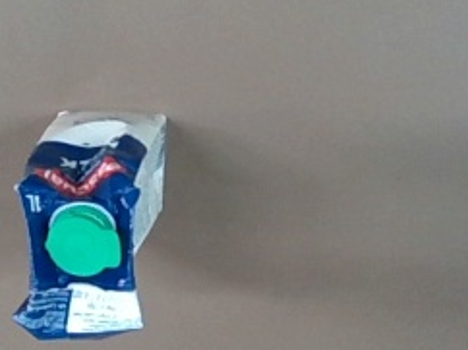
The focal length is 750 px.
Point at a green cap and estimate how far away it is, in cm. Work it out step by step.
Position in the image: (82, 240)
Opposite edges: (45, 239), (118, 239)
Span in pixels = 118 - 45 = 73 px
True span: about 3.5 cm
Depth = focal length * true span / span in pixels = 750 * 3.5 / 73 = 36.0 cm
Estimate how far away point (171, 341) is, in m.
0.565
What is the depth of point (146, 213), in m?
0.445
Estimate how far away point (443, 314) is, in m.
0.543
